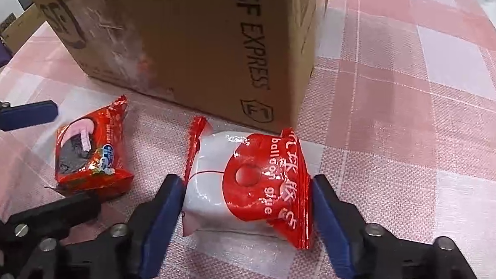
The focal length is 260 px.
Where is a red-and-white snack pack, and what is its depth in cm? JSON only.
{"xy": [249, 182], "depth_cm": 10.4}
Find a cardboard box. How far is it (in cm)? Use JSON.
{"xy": [213, 33], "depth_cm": 9.9}
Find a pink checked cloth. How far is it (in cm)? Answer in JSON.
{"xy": [419, 122], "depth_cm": 13.6}
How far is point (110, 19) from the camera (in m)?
0.12
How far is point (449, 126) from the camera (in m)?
0.13
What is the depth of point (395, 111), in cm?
14.4
